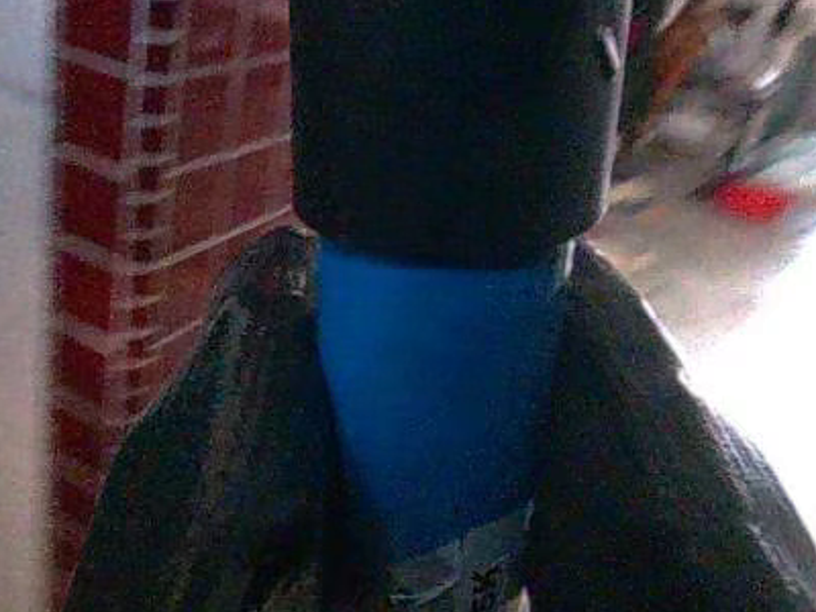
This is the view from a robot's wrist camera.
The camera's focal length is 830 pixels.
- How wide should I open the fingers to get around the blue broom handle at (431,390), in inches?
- Somewhere near 0.7 in.
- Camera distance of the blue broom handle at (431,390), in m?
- Roughly 0.064 m.
